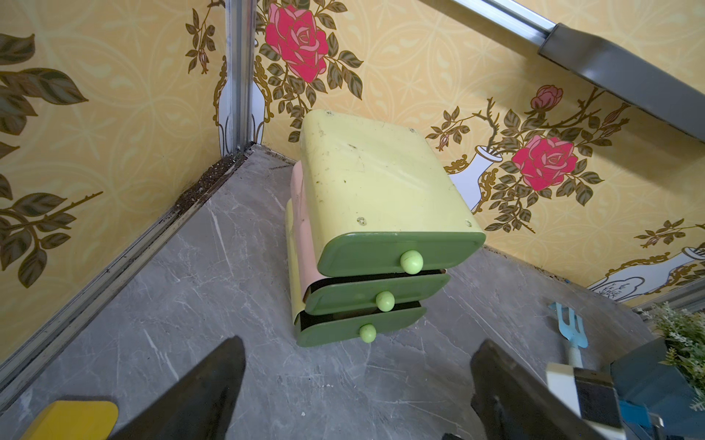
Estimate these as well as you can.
Prompt: sideways offset the drawer located at (319,329) vs gripper
1) left by 4 centimetres 2) right by 4 centimetres
Response: 1

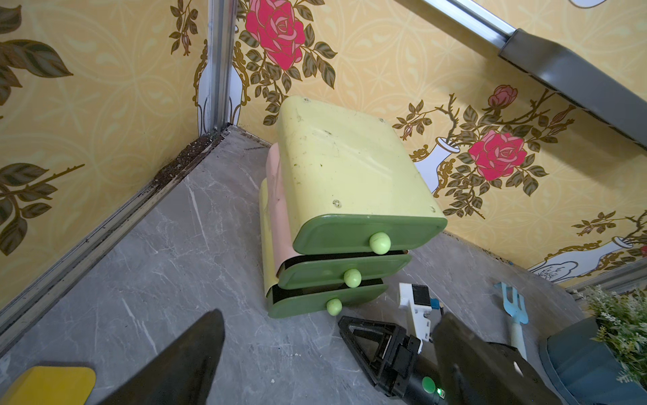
Prompt: sideways offset the drawer located at (288,302) vs gripper
1) right by 5 centimetres 2) left by 5 centimetres
Response: 2

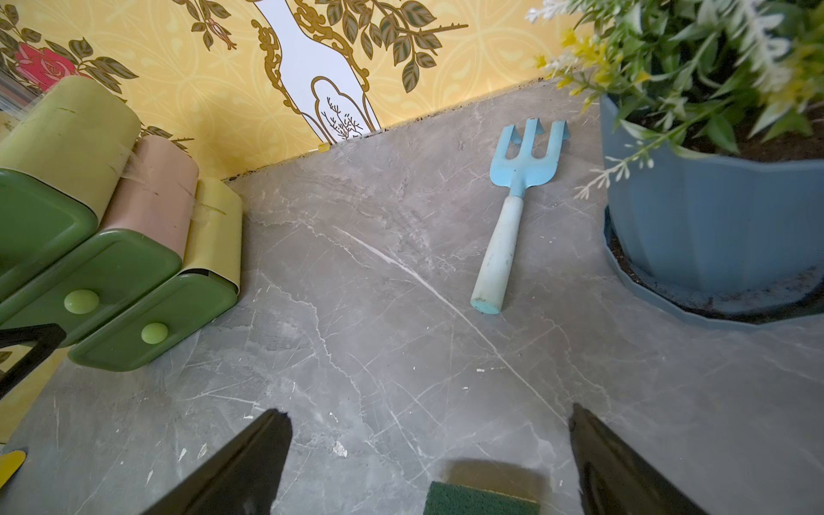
Prompt: sideways offset the light green knob located at (156,331) vs gripper
1) right by 33 centimetres 2) left by 33 centimetres
Response: 2

